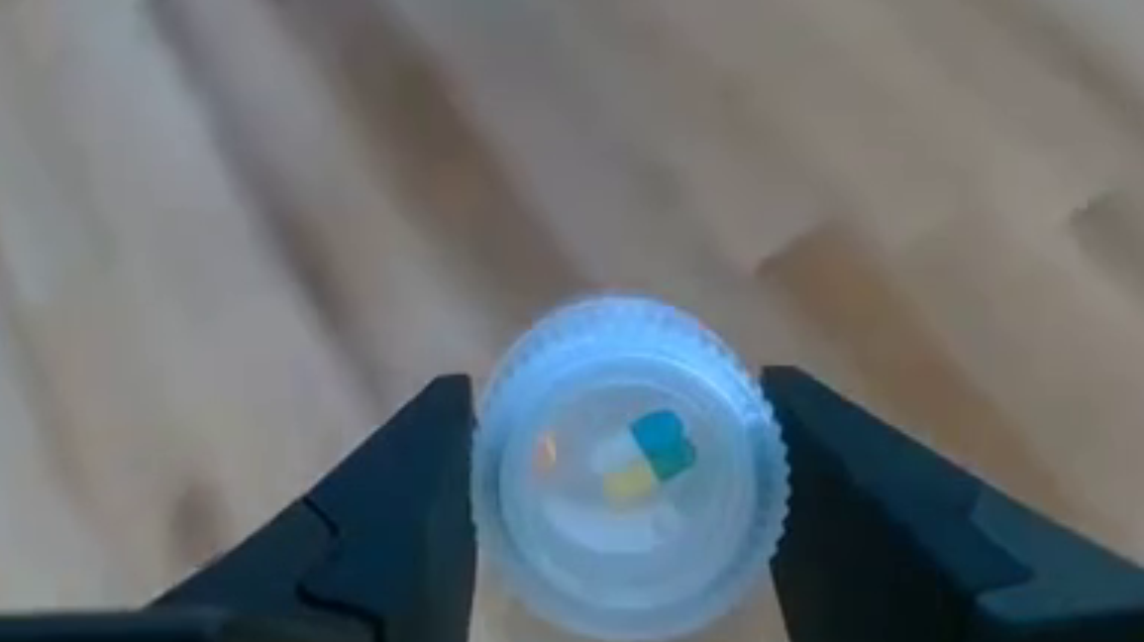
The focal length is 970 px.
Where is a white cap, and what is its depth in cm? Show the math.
Pixel: (631, 450)
Edge pixels: (629, 298), (629, 640)
Size in the image = 640 - 298 = 342 px
True size ≈ 3.6 cm
Depth = focal length · true size / size in the image = 970 · 3.6 / 342 = 10.2 cm
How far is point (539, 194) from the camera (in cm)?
33.9
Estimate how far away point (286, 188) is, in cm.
35.4
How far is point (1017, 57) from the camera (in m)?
0.337
